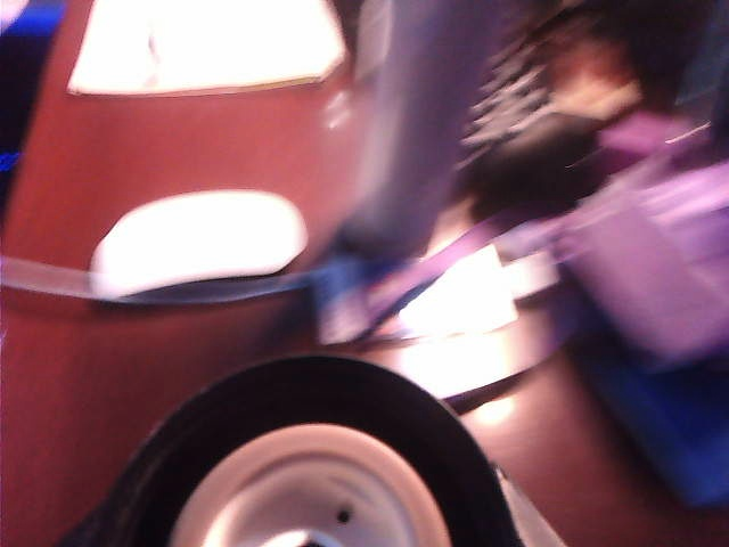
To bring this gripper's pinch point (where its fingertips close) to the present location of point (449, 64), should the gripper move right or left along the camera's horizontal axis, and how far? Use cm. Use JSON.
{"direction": "right", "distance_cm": 4.5}

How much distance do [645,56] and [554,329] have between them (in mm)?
395

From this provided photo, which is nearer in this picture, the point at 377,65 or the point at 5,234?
the point at 377,65

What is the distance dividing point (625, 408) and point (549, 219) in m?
0.141

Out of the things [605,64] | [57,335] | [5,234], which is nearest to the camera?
[57,335]

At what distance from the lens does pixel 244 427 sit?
9.0 cm

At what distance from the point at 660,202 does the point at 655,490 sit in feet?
0.469

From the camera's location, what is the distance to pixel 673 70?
52.6 centimetres

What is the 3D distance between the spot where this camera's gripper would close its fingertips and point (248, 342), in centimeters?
20.0

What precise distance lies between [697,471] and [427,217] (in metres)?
0.197

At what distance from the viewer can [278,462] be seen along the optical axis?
0.299 feet

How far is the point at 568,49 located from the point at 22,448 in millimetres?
561

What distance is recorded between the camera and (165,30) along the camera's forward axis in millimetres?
490

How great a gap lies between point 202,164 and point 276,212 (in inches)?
2.91

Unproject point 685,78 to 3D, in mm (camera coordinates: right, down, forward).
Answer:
(309, -190, 510)

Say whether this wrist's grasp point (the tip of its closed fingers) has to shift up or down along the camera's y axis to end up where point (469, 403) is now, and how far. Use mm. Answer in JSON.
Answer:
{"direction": "down", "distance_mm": 33}

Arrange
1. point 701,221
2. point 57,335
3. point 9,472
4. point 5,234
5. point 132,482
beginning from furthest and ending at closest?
point 5,234
point 57,335
point 701,221
point 9,472
point 132,482

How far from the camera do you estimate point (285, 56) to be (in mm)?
478

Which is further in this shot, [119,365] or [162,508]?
[119,365]

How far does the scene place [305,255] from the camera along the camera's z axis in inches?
13.14

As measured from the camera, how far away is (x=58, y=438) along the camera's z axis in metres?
0.242

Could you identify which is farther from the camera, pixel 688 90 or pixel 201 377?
pixel 688 90

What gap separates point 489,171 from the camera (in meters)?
0.355

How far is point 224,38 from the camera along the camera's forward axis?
491mm

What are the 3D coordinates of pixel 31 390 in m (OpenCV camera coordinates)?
(-0.167, 0.058, 0.256)

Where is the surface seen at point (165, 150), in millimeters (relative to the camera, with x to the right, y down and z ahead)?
(-153, -90, 387)

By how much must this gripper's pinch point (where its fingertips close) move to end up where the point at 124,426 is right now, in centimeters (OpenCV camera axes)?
(-10.9, 3.7, 15.4)
